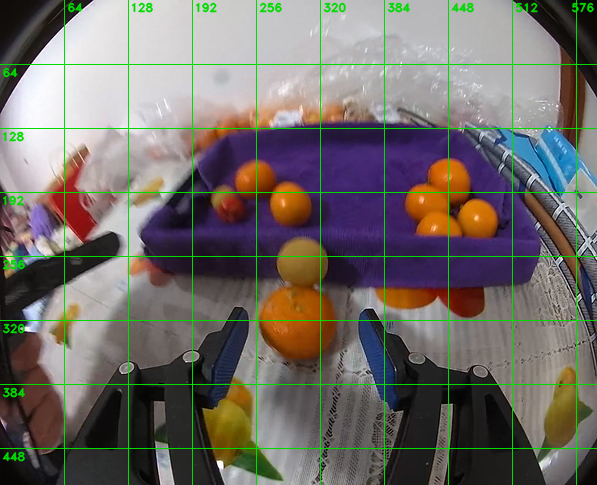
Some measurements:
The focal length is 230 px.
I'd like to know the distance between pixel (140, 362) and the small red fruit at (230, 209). Best guess: 149 mm.
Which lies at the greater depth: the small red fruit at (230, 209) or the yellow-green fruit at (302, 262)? The more distant is the small red fruit.
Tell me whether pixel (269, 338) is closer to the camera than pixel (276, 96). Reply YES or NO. YES
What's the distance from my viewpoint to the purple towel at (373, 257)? Looks like 127 mm.
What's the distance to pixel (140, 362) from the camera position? Looks like 127 mm.
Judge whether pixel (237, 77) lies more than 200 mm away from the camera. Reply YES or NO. YES
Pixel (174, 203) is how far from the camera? 204 mm or so.
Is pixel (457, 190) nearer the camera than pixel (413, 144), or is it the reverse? It looks like pixel (457, 190) is nearer.
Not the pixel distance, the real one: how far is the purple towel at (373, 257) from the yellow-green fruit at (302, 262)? My estimate is 42 mm.
